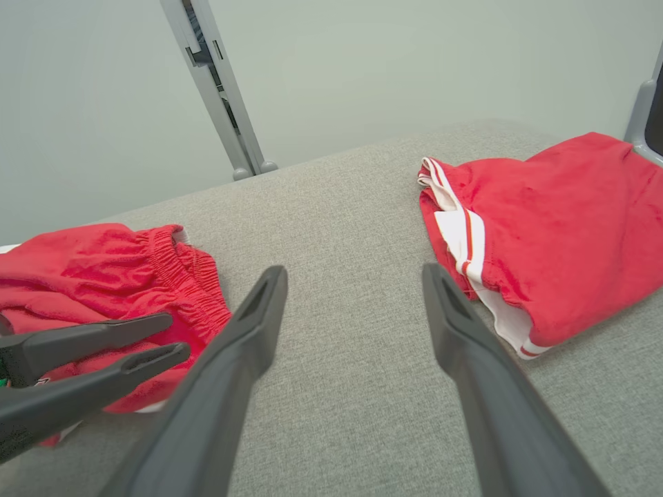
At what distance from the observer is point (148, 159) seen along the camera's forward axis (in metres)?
0.786

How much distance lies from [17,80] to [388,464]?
0.911 meters

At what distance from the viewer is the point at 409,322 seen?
0.759ft

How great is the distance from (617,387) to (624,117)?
3.361ft

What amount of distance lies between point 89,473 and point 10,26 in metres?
0.802

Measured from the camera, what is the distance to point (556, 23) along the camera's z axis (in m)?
0.717

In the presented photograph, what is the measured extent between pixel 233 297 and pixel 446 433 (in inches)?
7.20

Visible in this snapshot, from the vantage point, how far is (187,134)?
0.770 metres

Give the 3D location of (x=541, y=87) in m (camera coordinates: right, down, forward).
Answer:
(0.512, -0.394, 0.800)

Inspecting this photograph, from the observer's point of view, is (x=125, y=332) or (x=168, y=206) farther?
(x=168, y=206)

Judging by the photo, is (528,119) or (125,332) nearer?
(125,332)

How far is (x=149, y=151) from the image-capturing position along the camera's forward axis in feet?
2.543

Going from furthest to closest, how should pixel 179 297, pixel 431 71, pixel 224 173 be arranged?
pixel 224 173, pixel 431 71, pixel 179 297

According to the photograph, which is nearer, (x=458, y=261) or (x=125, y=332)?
(x=125, y=332)

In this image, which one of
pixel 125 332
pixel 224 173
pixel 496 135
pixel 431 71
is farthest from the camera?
pixel 224 173

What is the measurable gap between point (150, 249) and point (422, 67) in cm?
71.4

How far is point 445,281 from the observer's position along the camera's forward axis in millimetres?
97

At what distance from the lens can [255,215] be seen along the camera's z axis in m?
0.373

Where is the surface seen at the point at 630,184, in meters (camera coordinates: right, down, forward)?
(0.233, -0.050, 0.252)

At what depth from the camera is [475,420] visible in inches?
2.69

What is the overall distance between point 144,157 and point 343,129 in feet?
1.518

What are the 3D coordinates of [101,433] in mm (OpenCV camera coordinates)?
(-146, 118, 215)

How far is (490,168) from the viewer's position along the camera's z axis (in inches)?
12.47
